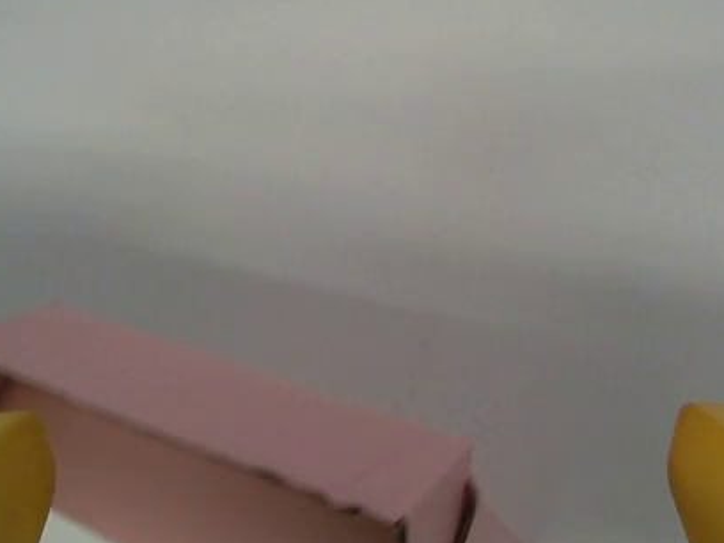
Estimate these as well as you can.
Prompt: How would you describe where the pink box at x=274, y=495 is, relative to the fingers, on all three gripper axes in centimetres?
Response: 1.8 cm left; 5.5 cm down; 3.6 cm forward

